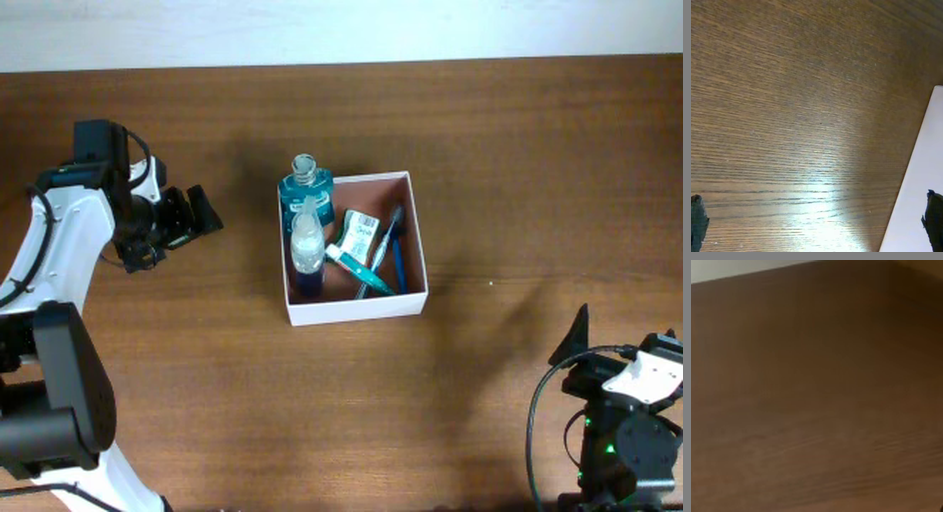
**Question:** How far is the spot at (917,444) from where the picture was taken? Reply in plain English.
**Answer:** The camera is 0.393 m from the spot at (917,444).

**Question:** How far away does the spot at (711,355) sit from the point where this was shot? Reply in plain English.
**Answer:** Depth: 0.474 m.

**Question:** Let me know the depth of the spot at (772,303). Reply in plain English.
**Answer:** Looks like 0.591 m.

